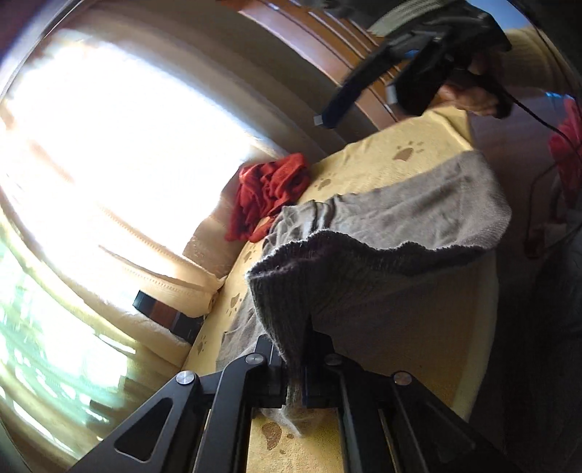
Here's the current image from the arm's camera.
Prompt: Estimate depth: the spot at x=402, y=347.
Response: approximately 176 mm

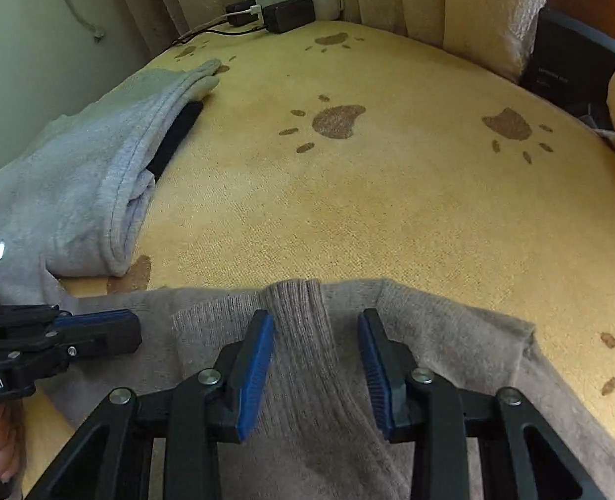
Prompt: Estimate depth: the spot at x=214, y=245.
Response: approximately 174 mm

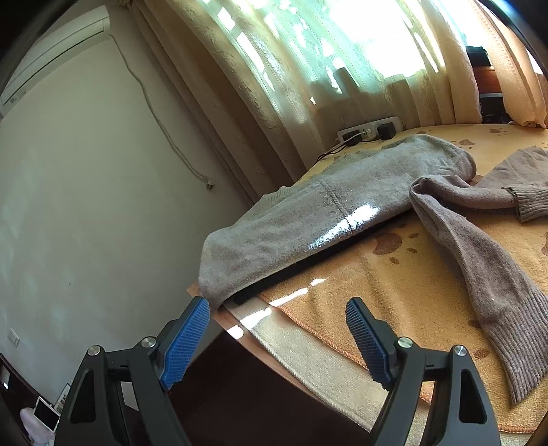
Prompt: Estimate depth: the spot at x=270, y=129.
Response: approximately 768 mm

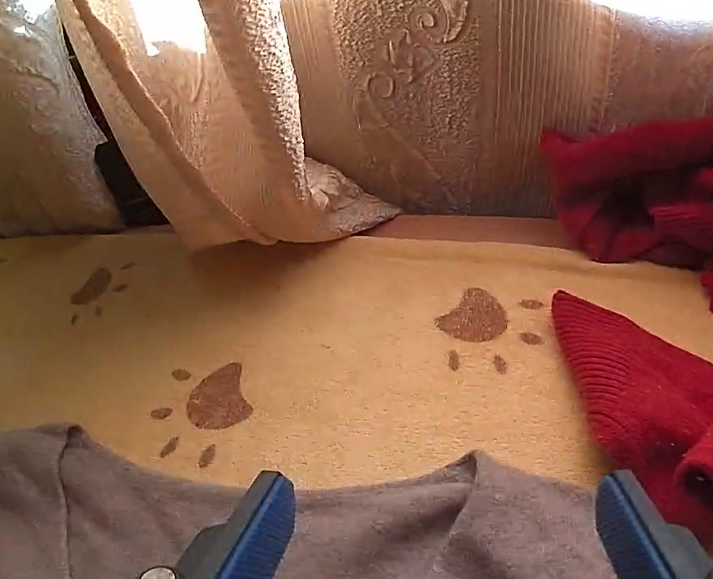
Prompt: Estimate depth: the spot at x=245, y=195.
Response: approximately 270 mm

